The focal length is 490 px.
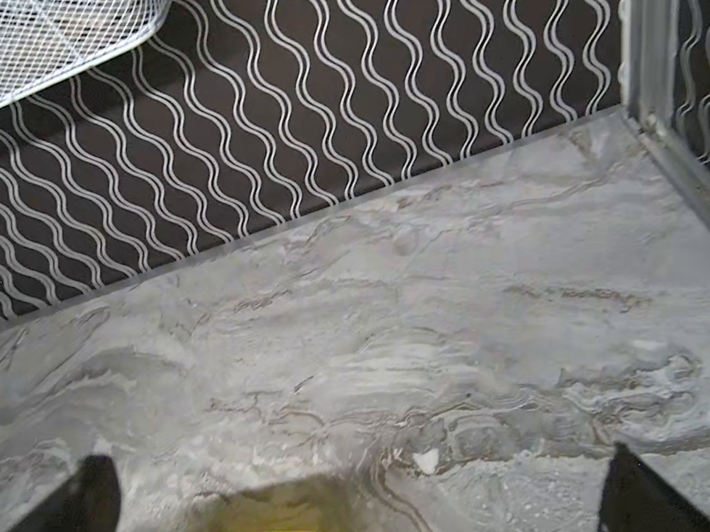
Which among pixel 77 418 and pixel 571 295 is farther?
pixel 77 418

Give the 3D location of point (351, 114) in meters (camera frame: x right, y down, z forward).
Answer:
(-0.005, -0.176, 0.582)

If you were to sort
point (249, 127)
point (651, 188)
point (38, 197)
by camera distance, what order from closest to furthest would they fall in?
point (651, 188) → point (249, 127) → point (38, 197)

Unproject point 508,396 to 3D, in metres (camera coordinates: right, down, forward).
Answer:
(0.130, 0.100, 0.421)

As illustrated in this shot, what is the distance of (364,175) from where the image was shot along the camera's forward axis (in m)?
0.64

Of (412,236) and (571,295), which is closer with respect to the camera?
(571,295)

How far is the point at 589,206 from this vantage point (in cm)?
49.5

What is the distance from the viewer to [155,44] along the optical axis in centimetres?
51.5

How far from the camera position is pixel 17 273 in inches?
29.14

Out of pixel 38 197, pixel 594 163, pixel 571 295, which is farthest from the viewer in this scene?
pixel 38 197

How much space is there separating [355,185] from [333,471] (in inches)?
13.50

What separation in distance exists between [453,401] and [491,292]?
10.8 cm

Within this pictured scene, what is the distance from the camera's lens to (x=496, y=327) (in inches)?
18.08

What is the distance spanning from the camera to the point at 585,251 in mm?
469

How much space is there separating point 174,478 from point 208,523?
6.2 centimetres

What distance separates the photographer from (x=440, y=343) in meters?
0.47

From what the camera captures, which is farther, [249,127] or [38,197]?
[38,197]

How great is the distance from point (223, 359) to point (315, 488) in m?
0.18

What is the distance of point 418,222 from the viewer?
57.2cm

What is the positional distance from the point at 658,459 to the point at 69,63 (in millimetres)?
523

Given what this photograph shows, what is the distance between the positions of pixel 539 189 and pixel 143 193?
503 millimetres

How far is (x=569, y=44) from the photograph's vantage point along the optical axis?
529mm

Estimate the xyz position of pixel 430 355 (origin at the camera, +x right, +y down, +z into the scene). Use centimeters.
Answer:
(7.1, 7.6, 47.0)
